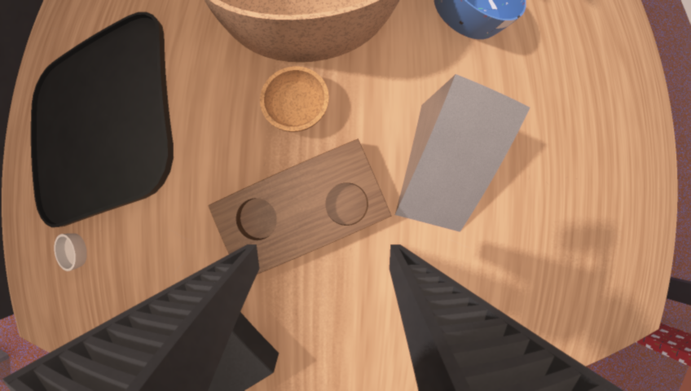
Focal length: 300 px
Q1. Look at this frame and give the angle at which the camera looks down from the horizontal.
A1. about 86°

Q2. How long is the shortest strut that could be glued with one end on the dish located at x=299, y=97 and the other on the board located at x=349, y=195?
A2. about 2.1 cm

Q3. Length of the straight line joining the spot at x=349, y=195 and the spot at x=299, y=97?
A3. about 8.5 cm

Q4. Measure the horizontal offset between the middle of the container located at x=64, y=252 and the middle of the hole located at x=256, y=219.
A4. about 20.4 cm

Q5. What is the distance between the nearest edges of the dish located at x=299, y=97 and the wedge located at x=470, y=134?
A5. about 7.1 cm

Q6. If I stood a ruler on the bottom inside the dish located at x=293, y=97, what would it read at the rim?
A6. about 1.3 cm

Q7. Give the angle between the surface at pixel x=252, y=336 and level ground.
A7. about 90°

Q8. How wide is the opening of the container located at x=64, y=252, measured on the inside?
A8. about 3.1 cm

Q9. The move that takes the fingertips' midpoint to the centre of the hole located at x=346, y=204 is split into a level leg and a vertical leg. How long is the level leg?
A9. about 2.8 cm

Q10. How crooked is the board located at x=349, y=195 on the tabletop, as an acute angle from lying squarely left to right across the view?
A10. about 24°

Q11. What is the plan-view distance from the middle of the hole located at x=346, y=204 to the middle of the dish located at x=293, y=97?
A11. about 8.6 cm

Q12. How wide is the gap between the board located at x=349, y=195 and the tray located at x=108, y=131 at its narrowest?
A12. about 5.0 cm

